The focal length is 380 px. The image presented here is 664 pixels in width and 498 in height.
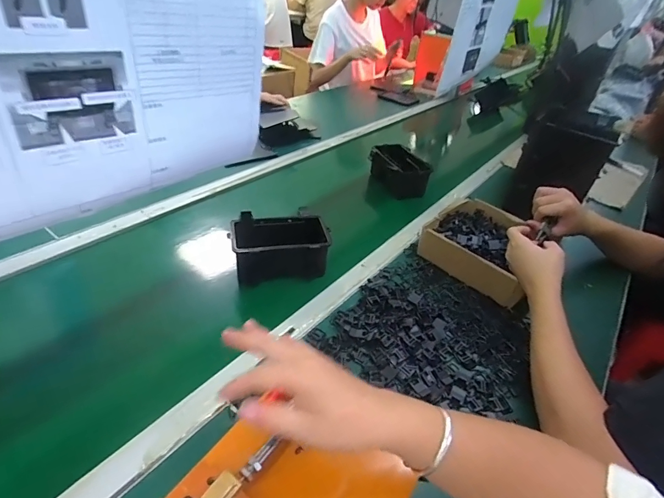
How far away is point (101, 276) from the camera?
5.402 ft

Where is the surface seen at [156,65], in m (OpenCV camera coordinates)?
(-0.128, -0.134, 0.280)

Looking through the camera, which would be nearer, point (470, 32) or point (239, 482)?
point (239, 482)

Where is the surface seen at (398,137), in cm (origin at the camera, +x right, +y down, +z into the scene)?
(31.0, -51.6, 177.6)

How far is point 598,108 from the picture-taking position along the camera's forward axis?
1.661 meters

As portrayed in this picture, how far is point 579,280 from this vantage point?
2.658 ft

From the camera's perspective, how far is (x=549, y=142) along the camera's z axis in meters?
0.895

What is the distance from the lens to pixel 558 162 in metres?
0.880

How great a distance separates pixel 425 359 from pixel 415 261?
23.9 cm

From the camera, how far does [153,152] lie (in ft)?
1.014

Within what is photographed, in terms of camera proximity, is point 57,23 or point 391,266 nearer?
point 57,23

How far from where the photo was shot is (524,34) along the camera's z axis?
2.180 metres

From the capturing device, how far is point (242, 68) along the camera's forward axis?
0.331 metres

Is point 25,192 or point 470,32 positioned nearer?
point 25,192

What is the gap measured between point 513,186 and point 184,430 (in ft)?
3.216

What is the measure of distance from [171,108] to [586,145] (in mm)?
828

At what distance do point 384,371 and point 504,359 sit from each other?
0.654ft

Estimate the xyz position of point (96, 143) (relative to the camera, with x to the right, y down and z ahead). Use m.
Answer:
(-0.168, -0.076, 0.274)

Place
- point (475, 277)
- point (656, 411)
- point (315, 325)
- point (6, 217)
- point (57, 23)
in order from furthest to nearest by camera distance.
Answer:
point (475, 277) → point (315, 325) → point (656, 411) → point (6, 217) → point (57, 23)

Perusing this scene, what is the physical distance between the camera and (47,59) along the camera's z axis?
0.232 meters

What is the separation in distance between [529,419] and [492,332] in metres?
0.146

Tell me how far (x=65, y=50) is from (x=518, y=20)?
2.608 metres

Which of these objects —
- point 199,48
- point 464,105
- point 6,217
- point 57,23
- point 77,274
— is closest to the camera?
point 57,23
